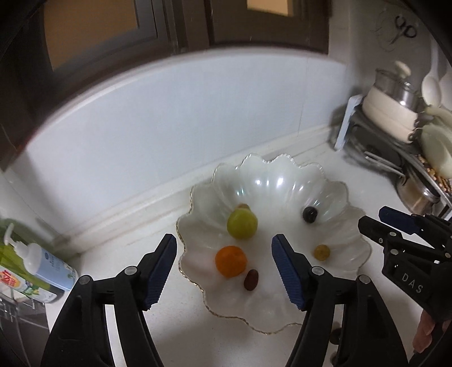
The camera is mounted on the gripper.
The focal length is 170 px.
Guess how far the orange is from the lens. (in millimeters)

218 millimeters

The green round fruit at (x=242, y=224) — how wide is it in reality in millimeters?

47 millimeters

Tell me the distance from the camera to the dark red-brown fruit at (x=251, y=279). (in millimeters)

217 millimeters

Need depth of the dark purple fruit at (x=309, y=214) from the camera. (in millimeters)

266 millimeters

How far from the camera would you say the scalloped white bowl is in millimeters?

255 millimeters

